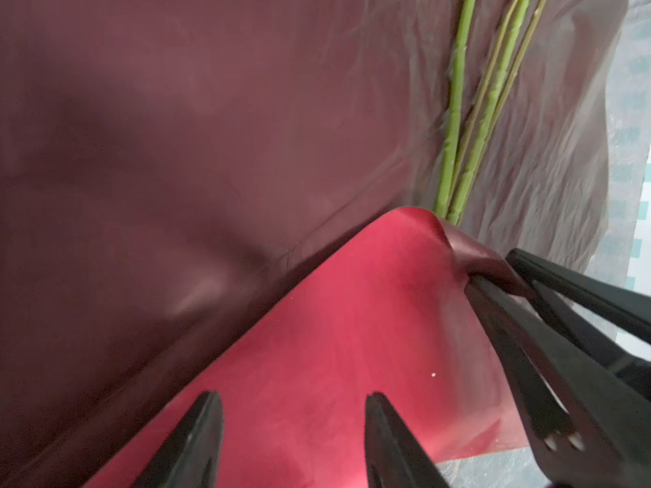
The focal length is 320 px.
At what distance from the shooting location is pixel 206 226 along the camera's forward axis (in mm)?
100

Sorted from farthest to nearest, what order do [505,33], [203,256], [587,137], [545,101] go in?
1. [587,137]
2. [545,101]
3. [505,33]
4. [203,256]

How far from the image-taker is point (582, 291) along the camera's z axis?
138 mm

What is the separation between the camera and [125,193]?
8.3cm

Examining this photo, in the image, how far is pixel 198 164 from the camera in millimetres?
95

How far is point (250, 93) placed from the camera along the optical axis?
103 millimetres

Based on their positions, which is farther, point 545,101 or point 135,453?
point 545,101

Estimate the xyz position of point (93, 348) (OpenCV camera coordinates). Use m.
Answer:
(-0.065, 0.027, 0.084)

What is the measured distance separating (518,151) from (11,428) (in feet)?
0.963

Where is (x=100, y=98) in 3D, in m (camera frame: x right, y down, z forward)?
(-0.060, -0.036, 0.076)

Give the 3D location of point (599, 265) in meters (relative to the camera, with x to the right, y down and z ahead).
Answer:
(0.341, 0.024, 0.441)

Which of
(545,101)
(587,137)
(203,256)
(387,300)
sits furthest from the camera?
(587,137)

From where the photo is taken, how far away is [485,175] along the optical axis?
0.217 meters

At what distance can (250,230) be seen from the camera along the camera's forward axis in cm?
11.1

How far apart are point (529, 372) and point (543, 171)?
184 millimetres

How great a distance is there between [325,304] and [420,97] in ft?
0.354

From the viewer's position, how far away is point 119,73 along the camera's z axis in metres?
0.078

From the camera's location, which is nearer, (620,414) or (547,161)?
(620,414)

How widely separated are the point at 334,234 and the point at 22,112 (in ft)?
0.348

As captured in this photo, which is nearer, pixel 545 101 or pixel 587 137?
pixel 545 101

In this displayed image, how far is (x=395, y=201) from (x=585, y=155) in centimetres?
29.2

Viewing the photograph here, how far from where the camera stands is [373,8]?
5.28 inches

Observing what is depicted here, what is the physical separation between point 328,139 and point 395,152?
0.042m
